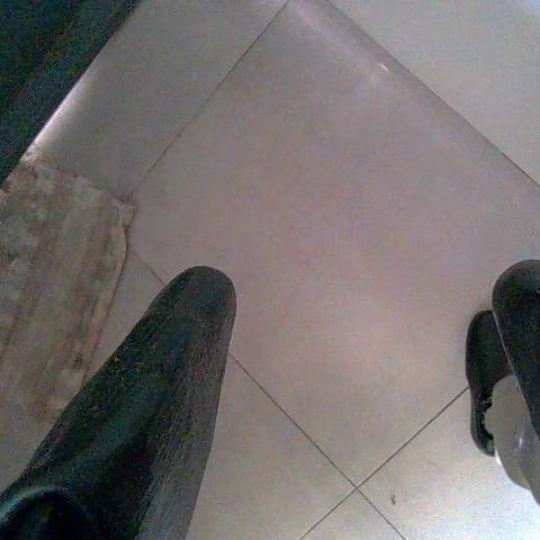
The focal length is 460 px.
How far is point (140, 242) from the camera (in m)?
0.719
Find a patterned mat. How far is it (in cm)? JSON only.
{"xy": [41, 281], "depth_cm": 71.1}
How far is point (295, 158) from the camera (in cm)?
66.9
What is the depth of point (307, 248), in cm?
66.7
